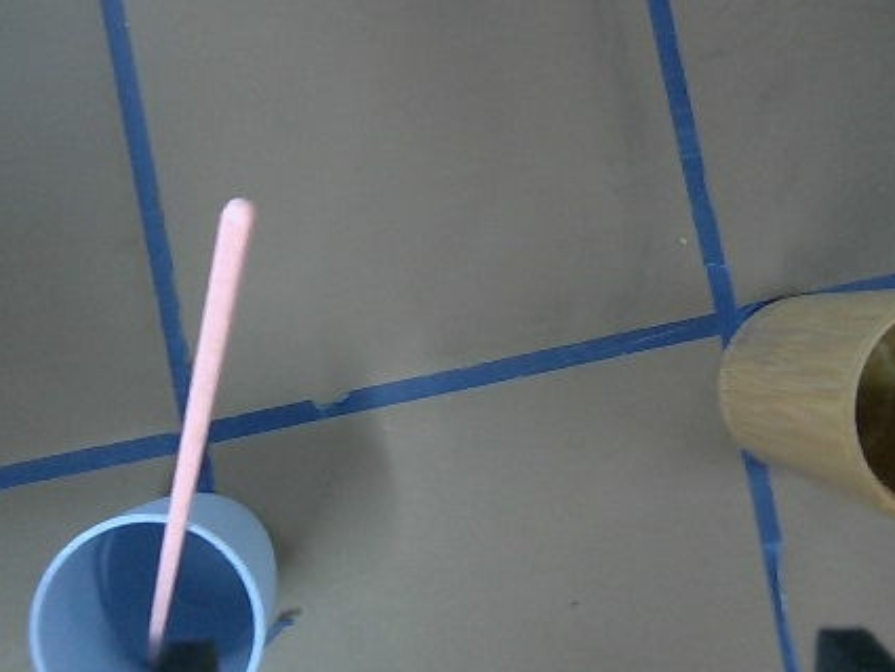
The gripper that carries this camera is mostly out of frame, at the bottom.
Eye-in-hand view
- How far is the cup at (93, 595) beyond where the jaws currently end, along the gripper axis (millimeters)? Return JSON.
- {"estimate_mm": 205}
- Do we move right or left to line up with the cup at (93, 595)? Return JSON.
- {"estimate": "left"}
